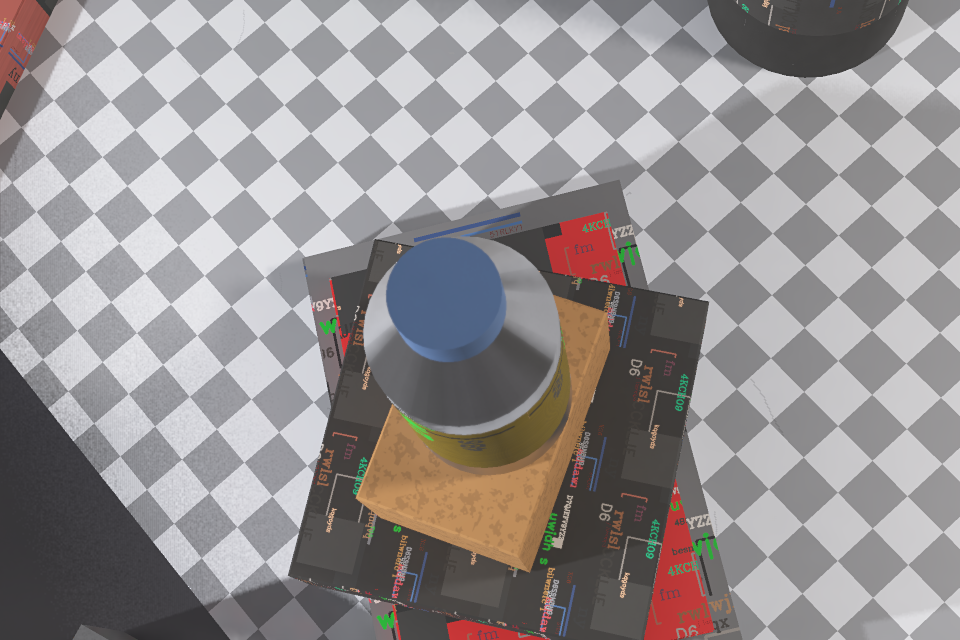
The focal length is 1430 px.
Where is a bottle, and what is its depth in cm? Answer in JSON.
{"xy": [471, 353], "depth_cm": 37.1}
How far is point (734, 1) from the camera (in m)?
0.595
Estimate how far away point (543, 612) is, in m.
0.507
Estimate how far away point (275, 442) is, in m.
0.607
